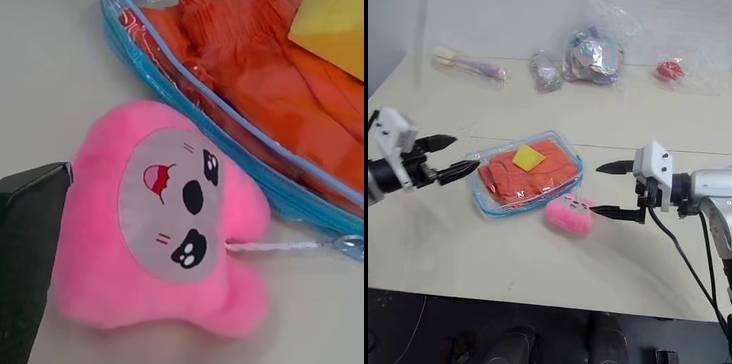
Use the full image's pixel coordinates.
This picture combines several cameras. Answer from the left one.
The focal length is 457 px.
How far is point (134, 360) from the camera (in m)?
0.182
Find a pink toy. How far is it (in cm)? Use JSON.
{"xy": [169, 221], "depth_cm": 16.2}
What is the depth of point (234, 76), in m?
0.251
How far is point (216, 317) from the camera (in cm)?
17.3
